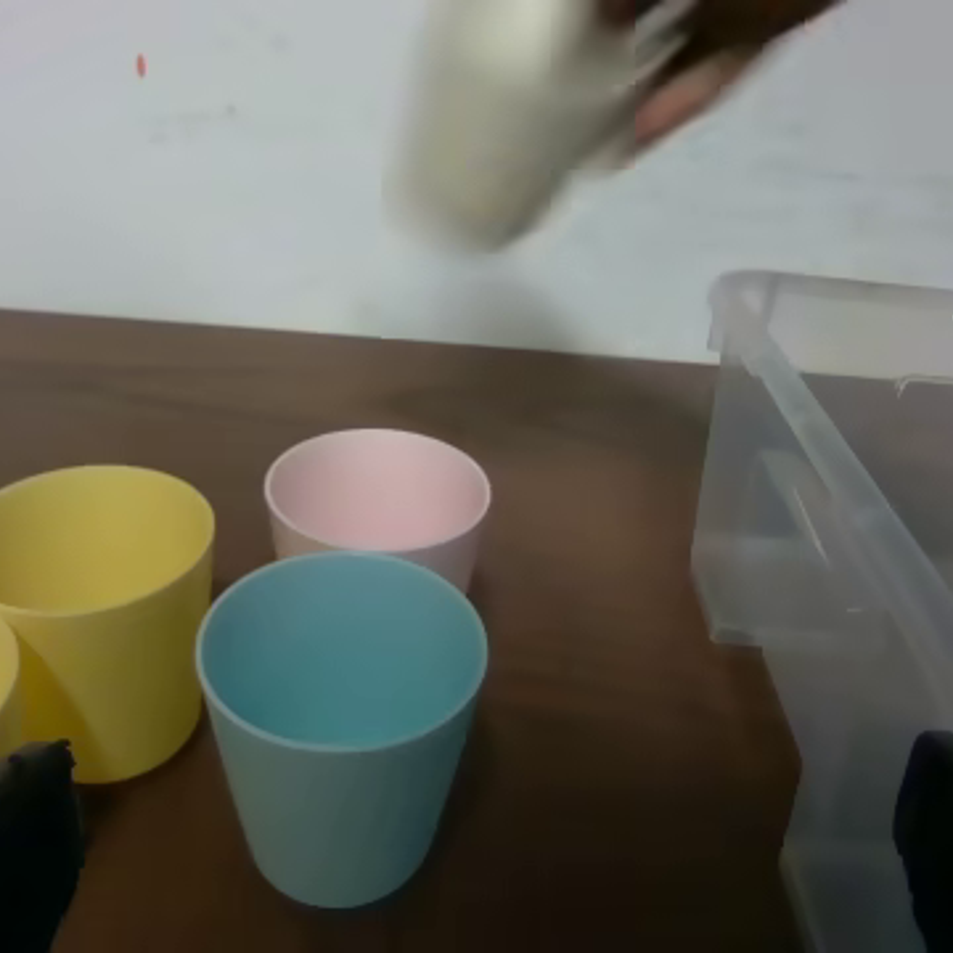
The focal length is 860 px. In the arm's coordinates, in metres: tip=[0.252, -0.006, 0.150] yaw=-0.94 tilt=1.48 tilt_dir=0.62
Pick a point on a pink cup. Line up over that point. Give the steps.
Pink cup: at (374, 491)
Spot straight below the gripper: below the picture
Gap right in the picture ≈ -0.029 m
Gap up in the picture ≈ 0.248 m
Picture right, in the arm's axes = (cos(yaw), sin(yaw)) = (cos(-0.94), sin(-0.94)) = (0.590, -0.808)
Picture up, in the arm's axes = (-sin(yaw), cos(yaw)) = (0.808, 0.590)
Move = gap right × picture right + gap up × picture up = -0.029 × (0.590, -0.808) + 0.248 × (0.808, 0.590) = (0.183, 0.170) m
Target = tip + move = (0.252, -0.006) + (0.183, 0.170) = (0.435, 0.164) m
Length of the move = √(0.183² + 0.170²) = 0.250 m
Lined up before moving (within 0.02 m)? 0.250 ≥ 0.02, so no
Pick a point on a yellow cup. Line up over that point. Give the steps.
Yellow cup: at (80, 551)
Spot straight below the gripper: below the picture
Gap right in the picture ≈ -0.129 m
Gap up in the picture ≈ 0.186 m
Picture right, in the arm's axes = (cos(yaw), sin(yaw)) = (cos(-0.94), sin(-0.94)) = (0.590, -0.808)
Picture up, in the arm's axes = (-sin(yaw), cos(yaw)) = (0.808, 0.590)
Move = gap right × picture right + gap up × picture up = -0.129 × (0.590, -0.808) + 0.186 × (0.808, 0.590) = (0.074, 0.214) m
Target = tip + move = (0.252, -0.006) + (0.074, 0.214) = (0.326, 0.208) m
Length of the move = √(0.074² + 0.214²) = 0.226 m
Lined up before moving (within 0.02 m)? 0.226 ≥ 0.02, so no
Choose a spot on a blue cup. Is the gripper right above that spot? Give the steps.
Blue cup: at (345, 647)
Spot straight below the gripper: below the picture
Gap right in the picture ≈ -0.028 m
Gap up in the picture ≈ 0.145 m
Picture right, in the arm's axes = (cos(yaw), sin(yaw)) = (cos(-0.94), sin(-0.94)) = (0.590, -0.808)
Picture up, in the arm's axes = (-sin(yaw), cos(yaw)) = (0.808, 0.590)
Move = gap right × picture right + gap up × picture up = -0.028 × (0.590, -0.808) + 0.145 × (0.808, 0.590) = (0.101, 0.108) m
Target = tip + move = (0.252, -0.006) + (0.101, 0.108) = (0.353, 0.102) m
Length of the move = √(0.101² + 0.108²) = 0.148 m
Lined up (within 0.02 m)? 0.148 ≥ 0.02, so no
